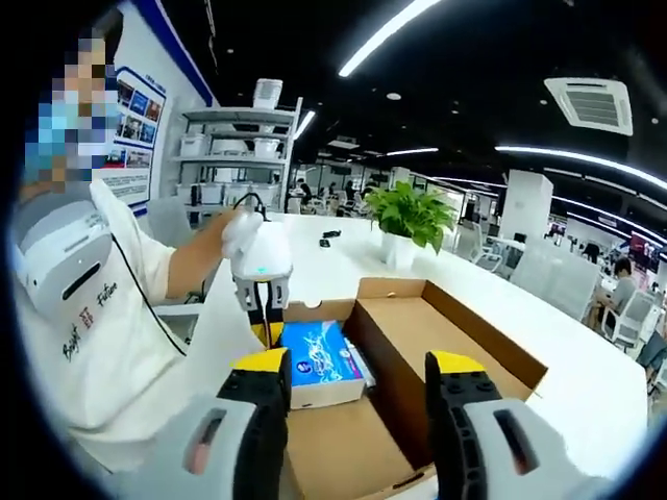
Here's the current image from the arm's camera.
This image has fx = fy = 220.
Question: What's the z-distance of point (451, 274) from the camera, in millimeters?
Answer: Roughly 873 millimeters.

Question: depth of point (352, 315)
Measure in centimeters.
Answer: I'd estimate 37.1 centimeters.

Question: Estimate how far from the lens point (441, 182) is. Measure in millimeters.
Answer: Around 5069 millimeters.

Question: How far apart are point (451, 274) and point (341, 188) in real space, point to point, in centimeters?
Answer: I'd say 484.8 centimeters.

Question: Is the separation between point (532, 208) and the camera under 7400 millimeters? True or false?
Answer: True.

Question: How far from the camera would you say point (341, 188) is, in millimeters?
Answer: It's 5349 millimeters away.

